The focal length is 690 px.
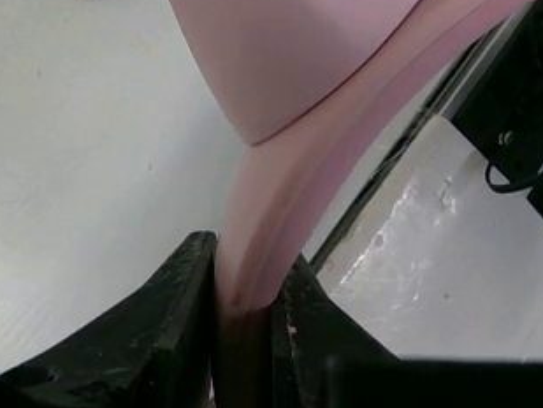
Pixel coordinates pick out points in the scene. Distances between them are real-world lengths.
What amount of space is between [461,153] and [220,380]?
1.213ft

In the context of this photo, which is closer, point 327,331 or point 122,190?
point 327,331

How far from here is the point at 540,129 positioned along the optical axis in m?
0.468

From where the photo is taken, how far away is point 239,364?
0.368 feet

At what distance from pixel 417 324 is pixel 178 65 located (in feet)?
0.715

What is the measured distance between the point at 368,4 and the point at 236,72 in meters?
0.025

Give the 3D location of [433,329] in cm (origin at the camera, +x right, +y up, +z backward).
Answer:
(10.3, -8.0, -44.4)

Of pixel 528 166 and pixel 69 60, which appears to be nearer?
pixel 69 60

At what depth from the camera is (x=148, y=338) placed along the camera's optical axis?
0.091m

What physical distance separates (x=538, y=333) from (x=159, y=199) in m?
0.273

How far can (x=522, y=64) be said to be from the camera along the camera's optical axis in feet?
1.531

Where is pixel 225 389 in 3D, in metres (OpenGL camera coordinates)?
(-0.008, -0.031, -0.115)

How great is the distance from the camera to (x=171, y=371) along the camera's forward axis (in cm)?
8.6

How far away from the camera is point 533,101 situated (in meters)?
0.468

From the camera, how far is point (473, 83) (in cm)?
46.2

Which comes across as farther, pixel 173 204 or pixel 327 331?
pixel 173 204

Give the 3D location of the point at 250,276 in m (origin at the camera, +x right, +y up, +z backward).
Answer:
(-0.003, -0.011, -0.106)

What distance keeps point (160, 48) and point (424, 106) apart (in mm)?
177

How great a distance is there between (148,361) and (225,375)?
0.034 meters

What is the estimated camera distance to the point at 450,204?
0.451 m

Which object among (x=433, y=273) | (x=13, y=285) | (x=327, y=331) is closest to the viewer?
(x=327, y=331)

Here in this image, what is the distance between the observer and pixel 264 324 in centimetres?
10.9

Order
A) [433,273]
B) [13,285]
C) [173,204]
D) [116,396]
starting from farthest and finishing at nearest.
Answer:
[433,273] > [173,204] > [13,285] > [116,396]
